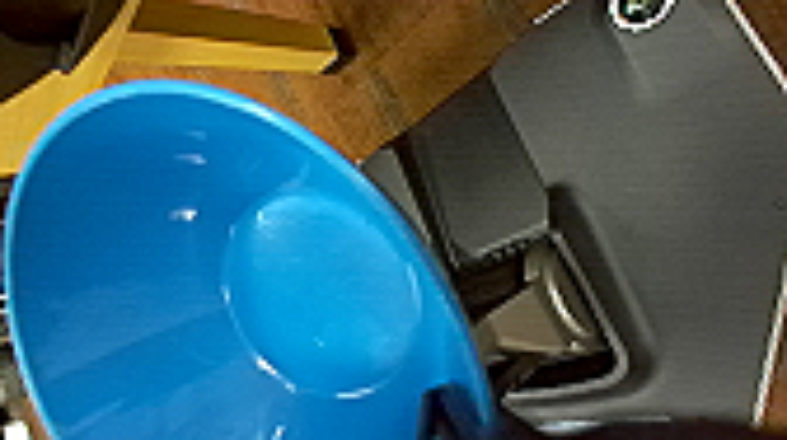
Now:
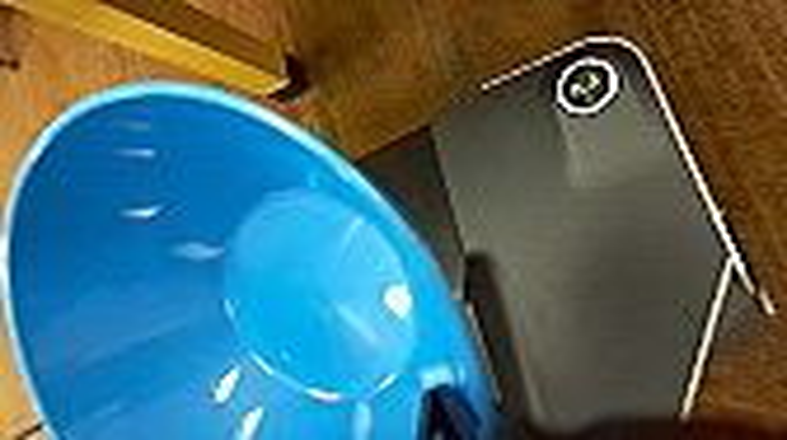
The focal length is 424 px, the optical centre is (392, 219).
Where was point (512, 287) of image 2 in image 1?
[597, 210]
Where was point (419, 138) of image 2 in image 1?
[480, 80]
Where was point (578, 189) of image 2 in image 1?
[649, 104]
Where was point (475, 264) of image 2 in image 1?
[555, 194]
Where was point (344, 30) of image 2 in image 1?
out of view
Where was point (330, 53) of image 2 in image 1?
[370, 14]
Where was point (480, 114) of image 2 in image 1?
[536, 50]
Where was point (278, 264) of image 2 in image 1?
hidden
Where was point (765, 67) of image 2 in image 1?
out of view
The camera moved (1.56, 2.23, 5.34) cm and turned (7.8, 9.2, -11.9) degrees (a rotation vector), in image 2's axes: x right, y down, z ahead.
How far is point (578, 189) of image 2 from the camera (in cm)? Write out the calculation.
Same point in image 1: (649, 104)
Lens distortion: small
Corrected for the turn = (649, 104) rotated by (-7.8, -9.2, 11.9) degrees = (570, 213)
Shift in y = 213 - 189 = 24 px
Pixels from centre = 213 - 219 = -6 px
Depth = (focal length × move down - pixels from centre × move ahead) / shift = (424 × 2.23 - (-6) × 5.34) / 24 = (945.52 - (-32.04)) / 24 = 977.56 / 24 = 40.7 cm
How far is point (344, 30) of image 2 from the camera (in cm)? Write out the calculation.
Same point in image 1: out of view, so can't triangulate
Depth by eye ≈ 91.8 cm
